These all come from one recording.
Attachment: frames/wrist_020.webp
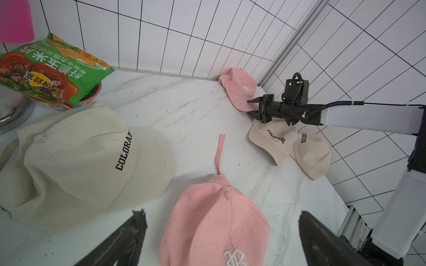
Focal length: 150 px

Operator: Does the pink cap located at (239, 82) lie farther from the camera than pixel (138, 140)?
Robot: yes
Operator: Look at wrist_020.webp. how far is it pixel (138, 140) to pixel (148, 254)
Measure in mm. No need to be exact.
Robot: 210 mm
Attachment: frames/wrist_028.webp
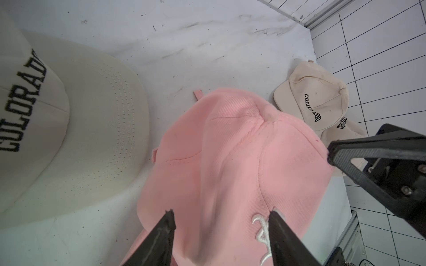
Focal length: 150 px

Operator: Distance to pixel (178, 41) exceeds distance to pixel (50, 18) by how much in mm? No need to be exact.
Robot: 87 mm
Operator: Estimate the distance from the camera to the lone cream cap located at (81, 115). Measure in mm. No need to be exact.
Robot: 156 mm
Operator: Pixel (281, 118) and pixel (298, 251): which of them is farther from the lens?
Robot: pixel (281, 118)
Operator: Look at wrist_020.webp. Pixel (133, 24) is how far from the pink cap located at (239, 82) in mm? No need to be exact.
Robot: 419 mm
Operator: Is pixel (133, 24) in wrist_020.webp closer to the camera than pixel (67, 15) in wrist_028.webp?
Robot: no
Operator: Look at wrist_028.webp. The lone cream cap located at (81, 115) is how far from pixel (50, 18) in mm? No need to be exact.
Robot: 109 mm
